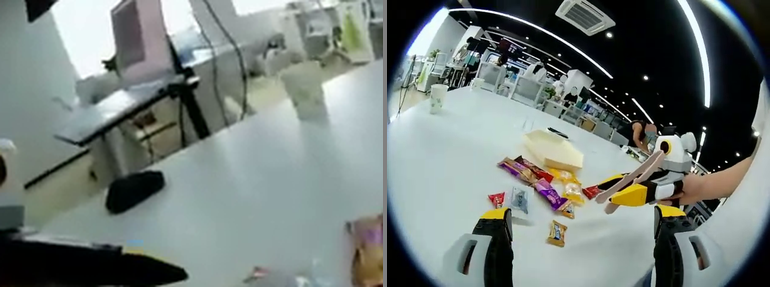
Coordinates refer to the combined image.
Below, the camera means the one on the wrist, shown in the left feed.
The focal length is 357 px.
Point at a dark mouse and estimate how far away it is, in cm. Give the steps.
Pixel: (135, 188)
Opposite edges: (104, 203), (163, 174)
Size in pixels = √((163 - 104)² + (203 - 174)²) = 66 px
Real size ≈ 10.1 cm
Depth = focal length · real size / size in pixels = 357 · 10.1 / 66 = 54.6 cm
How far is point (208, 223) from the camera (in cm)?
39.7
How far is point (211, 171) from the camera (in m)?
0.52
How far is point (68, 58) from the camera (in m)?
3.52
